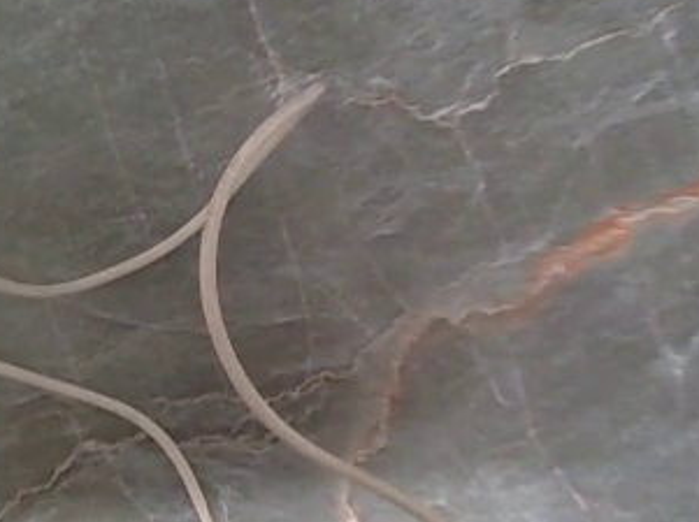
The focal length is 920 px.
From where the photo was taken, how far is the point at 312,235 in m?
0.141

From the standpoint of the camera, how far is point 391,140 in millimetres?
143

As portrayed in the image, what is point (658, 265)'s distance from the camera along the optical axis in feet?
0.501

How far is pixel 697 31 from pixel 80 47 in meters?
0.098

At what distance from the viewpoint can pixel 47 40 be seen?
0.133 m

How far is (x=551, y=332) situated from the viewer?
0.150m

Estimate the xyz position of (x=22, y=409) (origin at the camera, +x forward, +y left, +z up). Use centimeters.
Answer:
(13.4, 4.9, -2.2)

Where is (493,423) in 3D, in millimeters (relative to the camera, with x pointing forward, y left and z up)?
(148, -23, -27)

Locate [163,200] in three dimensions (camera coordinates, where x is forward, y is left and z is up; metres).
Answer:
(0.137, 0.028, 0.009)

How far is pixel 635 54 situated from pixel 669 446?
0.065 meters

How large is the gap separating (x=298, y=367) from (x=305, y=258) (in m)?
0.017

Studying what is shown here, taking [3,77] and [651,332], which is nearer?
[3,77]

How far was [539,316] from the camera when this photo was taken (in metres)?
0.149

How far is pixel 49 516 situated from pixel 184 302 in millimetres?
38

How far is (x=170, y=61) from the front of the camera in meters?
0.137

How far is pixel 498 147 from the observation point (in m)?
0.147

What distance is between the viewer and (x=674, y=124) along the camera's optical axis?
15.2 centimetres
